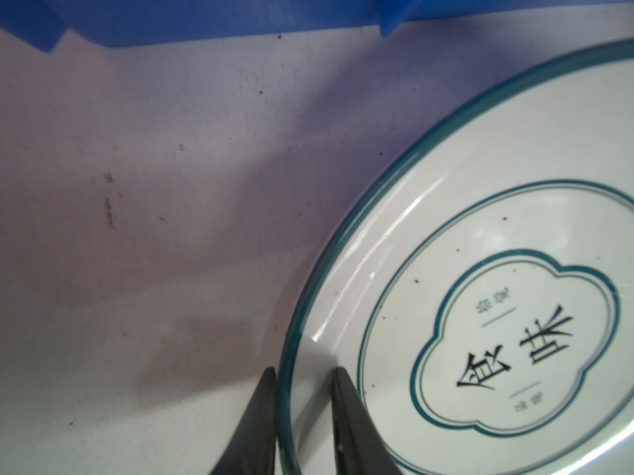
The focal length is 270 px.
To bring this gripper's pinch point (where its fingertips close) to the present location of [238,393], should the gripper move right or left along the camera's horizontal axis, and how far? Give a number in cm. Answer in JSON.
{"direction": "left", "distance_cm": 2.9}

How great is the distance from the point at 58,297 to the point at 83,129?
0.178 feet

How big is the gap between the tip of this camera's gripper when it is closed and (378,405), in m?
0.036

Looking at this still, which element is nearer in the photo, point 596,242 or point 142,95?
point 142,95

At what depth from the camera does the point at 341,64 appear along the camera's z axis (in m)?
0.097

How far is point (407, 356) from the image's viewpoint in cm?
10.8

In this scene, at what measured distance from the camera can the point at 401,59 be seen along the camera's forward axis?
10.3 cm

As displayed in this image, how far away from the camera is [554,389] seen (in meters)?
0.132

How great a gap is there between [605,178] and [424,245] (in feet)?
0.215

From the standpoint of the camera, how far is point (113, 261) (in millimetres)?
90

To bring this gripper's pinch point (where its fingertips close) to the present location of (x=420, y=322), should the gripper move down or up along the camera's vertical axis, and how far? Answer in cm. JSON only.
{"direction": "up", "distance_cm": 1.9}

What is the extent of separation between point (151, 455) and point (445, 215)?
0.145 metres

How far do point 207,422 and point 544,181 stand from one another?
0.154 meters

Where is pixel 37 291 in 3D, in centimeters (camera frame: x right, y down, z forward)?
(-9.4, 1.7, 8.5)

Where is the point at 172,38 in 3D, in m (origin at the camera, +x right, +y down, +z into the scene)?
(-0.045, -0.058, 0.080)

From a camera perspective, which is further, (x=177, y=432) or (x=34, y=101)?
(x=177, y=432)

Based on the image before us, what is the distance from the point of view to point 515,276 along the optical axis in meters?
0.107

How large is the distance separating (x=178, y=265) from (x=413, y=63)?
115mm

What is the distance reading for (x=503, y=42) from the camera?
11.4 cm

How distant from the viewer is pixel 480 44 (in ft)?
0.365

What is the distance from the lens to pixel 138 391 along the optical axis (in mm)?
102

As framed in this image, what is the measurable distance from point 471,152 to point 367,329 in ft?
0.207

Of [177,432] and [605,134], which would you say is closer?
[605,134]

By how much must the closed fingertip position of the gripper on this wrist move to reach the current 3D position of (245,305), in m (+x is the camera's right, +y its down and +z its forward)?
(-0.024, -0.024, 0.013)

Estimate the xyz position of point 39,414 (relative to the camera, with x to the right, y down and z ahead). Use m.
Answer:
(-0.102, 0.061, 0.093)
